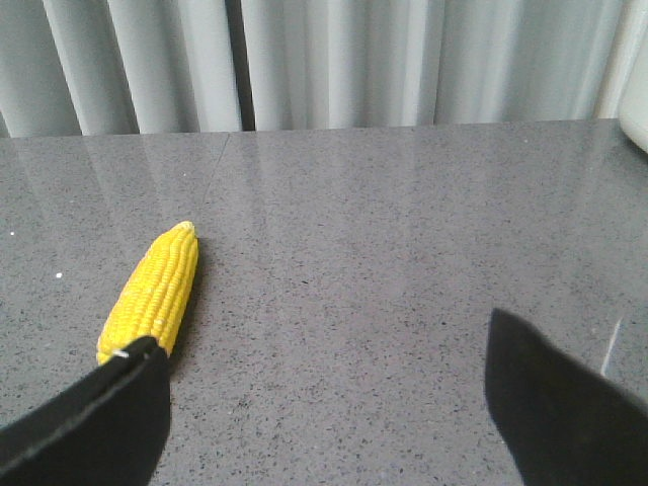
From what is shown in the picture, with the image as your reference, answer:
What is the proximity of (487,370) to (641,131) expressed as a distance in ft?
2.03

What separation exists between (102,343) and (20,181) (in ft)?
1.29

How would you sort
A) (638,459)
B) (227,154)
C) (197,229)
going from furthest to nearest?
(227,154), (197,229), (638,459)

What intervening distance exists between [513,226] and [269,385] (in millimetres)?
304

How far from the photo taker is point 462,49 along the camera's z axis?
0.71m

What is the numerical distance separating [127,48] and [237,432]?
57.1cm

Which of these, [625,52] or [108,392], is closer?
[108,392]

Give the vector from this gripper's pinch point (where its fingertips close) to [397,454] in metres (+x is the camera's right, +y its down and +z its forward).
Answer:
(0.044, 0.105, 0.191)

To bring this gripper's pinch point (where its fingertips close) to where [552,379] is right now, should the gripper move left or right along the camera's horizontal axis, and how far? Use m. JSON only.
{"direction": "right", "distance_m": 0.037}

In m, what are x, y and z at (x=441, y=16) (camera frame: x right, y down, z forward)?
(0.163, -0.288, 0.675)

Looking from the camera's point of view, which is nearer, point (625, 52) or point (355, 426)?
point (355, 426)

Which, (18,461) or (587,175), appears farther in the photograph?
(587,175)

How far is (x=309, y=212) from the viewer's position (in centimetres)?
54.9

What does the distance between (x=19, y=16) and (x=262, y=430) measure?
0.66 m

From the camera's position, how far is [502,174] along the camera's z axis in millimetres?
605

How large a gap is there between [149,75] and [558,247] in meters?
0.58

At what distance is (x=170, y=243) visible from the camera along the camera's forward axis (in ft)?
1.42

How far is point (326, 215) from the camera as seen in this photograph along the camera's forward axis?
0.54 m

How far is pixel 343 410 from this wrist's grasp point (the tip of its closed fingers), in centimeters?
23.5

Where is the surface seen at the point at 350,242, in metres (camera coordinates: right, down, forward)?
(0.030, 0.011, 0.498)

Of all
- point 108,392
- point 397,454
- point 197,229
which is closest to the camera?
point 108,392

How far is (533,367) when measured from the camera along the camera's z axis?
94mm

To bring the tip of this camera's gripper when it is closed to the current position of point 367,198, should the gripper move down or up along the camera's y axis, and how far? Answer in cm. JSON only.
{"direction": "up", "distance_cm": 6.9}

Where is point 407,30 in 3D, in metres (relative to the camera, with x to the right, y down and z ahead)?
(0.117, -0.271, 0.680)

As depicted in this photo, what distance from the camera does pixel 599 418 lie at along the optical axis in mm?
75

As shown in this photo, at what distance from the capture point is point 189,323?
16.11 inches

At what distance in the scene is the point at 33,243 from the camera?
512 mm
